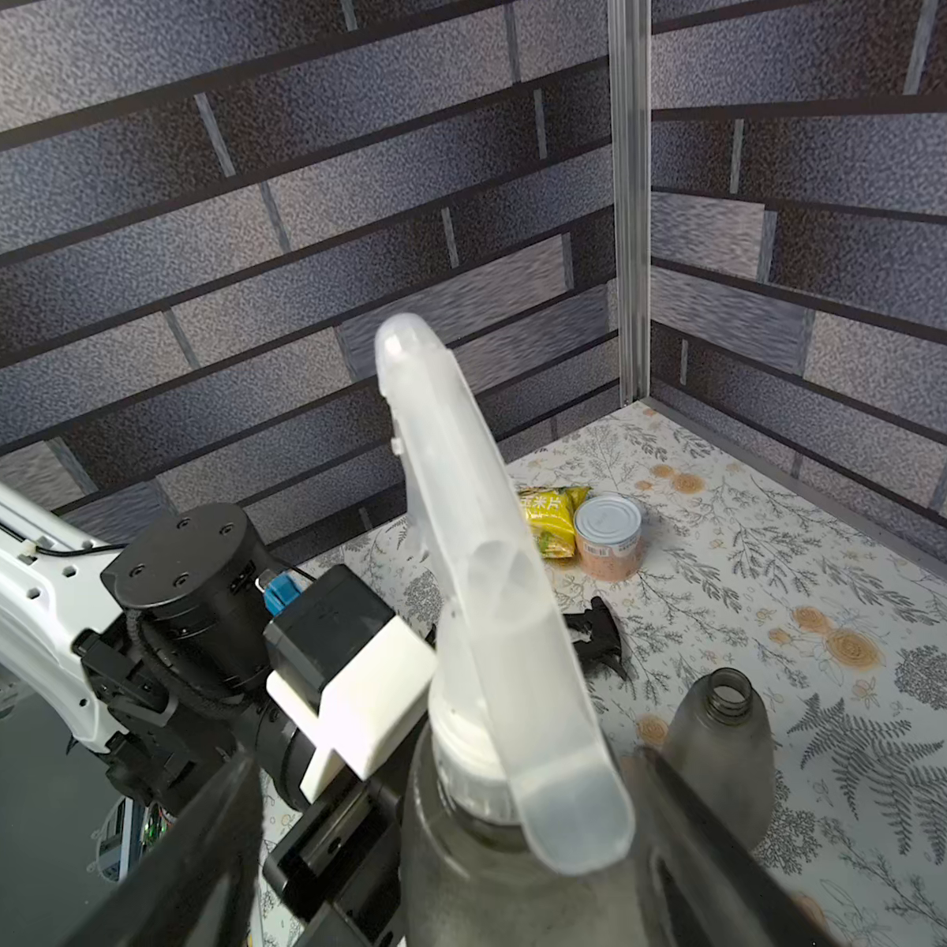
distance gripper fingertips→the bottle located at (718,747)?
(1) 1240 mm
(2) 645 mm
(3) 336 mm
(4) 175 mm
Answer:
(3)
